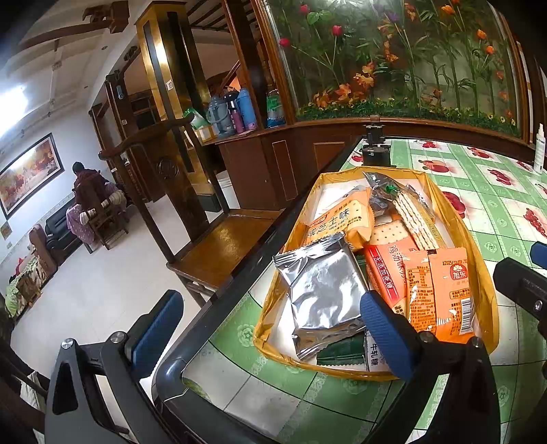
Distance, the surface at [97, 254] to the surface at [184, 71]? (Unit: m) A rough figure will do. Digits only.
2.7
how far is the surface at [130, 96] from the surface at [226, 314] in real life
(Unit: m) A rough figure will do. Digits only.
4.4
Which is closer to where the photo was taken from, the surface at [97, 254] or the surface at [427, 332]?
surface at [427, 332]
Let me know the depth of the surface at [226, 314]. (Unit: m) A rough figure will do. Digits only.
0.2
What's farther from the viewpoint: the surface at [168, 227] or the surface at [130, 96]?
surface at [130, 96]
